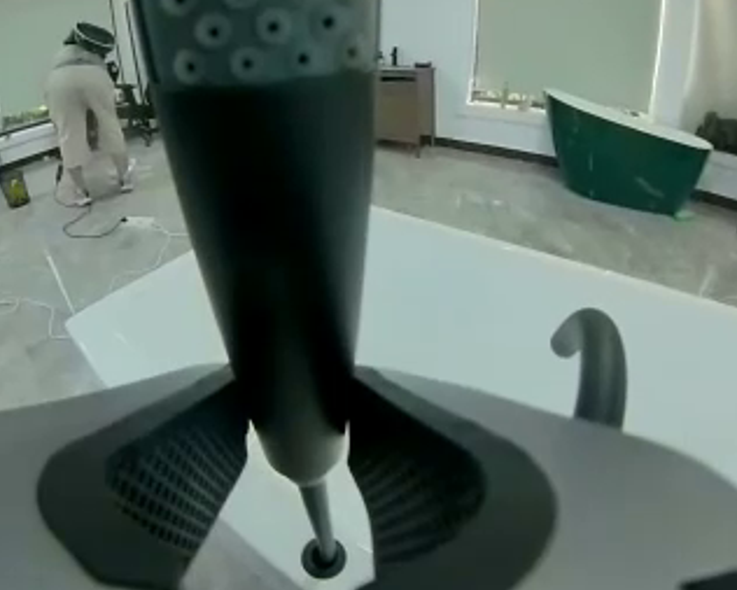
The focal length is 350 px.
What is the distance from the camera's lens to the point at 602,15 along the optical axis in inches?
91.14

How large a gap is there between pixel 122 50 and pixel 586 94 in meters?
6.040

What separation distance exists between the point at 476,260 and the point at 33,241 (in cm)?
274.8

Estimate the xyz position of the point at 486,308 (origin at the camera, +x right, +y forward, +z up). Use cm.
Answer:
(25.4, 78.6, -3.6)

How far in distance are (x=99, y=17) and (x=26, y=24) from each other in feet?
3.517

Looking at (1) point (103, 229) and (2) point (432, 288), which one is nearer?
(2) point (432, 288)

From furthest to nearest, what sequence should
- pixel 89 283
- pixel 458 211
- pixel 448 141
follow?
pixel 448 141 → pixel 458 211 → pixel 89 283

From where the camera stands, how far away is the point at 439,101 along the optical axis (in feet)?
11.134

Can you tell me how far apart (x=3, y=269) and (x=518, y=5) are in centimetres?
474.6

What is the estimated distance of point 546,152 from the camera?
10.542ft

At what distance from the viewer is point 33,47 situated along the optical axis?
249.1cm

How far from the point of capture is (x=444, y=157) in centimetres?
336.5

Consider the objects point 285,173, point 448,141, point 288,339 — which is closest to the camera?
point 285,173

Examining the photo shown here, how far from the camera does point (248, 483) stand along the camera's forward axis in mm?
442

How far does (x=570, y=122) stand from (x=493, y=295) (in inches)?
94.82

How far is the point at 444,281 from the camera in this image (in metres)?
0.847

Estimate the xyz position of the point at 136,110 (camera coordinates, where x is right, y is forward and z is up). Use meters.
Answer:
(-3.110, 3.604, 2.363)

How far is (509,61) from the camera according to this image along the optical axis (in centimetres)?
295.5

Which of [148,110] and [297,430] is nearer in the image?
[297,430]

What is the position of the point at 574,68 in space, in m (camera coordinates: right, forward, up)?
(2.064, 2.735, 1.948)

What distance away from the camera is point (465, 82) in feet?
10.456

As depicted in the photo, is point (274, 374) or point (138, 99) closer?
point (274, 374)

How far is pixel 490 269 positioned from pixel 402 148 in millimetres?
3064
